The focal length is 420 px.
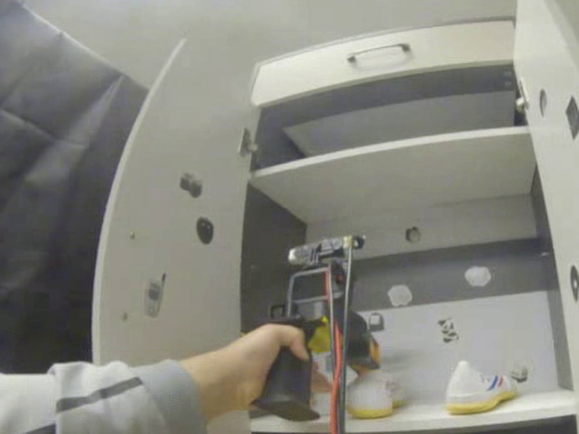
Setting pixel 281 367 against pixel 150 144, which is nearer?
pixel 281 367

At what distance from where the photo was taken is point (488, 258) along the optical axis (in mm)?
741

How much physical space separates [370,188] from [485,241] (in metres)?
0.272

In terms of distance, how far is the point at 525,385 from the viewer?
597 millimetres

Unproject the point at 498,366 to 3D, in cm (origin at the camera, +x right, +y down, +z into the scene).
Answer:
(39.1, 32.5, 63.9)

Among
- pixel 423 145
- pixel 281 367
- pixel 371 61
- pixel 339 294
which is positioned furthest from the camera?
pixel 371 61

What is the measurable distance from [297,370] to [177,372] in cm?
13.7

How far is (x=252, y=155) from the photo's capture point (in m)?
0.761

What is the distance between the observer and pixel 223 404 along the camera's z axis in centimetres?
33.1

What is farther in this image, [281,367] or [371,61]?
[371,61]

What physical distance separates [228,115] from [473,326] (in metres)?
0.652

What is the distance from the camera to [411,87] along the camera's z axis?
712mm

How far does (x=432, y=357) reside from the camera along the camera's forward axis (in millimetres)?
714

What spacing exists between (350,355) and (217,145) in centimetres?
42.9

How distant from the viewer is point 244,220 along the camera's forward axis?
0.721 metres

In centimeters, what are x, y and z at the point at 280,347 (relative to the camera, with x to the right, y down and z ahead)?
(-1.5, 15.1, 40.8)

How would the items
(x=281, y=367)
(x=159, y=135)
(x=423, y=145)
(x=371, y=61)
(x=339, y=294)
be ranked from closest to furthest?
(x=281, y=367) → (x=339, y=294) → (x=159, y=135) → (x=423, y=145) → (x=371, y=61)

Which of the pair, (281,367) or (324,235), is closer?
(281,367)

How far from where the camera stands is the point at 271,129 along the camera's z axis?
85.3 centimetres

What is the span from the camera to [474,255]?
2.487 feet

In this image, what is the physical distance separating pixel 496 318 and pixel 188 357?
1.894 ft

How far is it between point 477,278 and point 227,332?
504 mm

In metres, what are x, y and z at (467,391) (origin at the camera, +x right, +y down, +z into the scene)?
(0.205, 0.241, 0.407)
